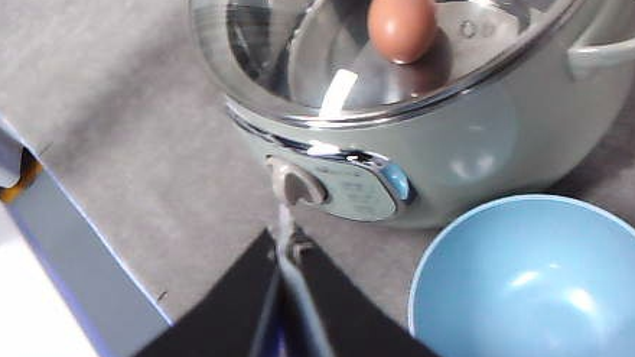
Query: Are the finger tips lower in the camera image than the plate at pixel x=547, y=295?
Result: no
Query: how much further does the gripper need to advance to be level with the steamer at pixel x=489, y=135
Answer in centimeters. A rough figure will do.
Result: 17
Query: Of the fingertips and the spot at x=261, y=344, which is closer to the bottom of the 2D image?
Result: the spot at x=261, y=344
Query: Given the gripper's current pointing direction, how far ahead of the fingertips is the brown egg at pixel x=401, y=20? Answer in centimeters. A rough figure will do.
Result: 26
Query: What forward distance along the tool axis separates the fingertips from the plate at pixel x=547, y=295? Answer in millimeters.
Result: 169
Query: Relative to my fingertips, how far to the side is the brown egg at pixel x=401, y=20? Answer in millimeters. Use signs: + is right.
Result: 70
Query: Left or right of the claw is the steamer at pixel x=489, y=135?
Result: right
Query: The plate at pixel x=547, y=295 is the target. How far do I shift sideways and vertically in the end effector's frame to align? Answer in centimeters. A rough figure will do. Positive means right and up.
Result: (14, -14)
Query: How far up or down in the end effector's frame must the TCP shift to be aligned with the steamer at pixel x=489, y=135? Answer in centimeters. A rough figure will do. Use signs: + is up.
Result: -5
